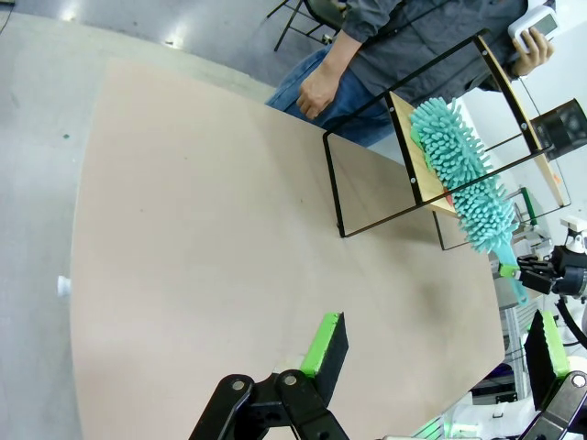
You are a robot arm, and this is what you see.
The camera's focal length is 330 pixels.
What's the front-to-back distance from point <102, 365> to point <181, 315>, relative to the camera (m)?
0.091 metres
What's the front-to-back distance from point <133, 412> to point <178, 338>, relative to the camera (m)?
0.074 metres
What's the front-to-back distance from point <162, 382> to point <259, 357>, relative to the camera (m)?
0.106 metres
Work out how far point <360, 420> is from the camera's viewpoint. In m, please.
0.465 metres
How far off is point <360, 420> from point <133, 412> (m)?
0.350 metres
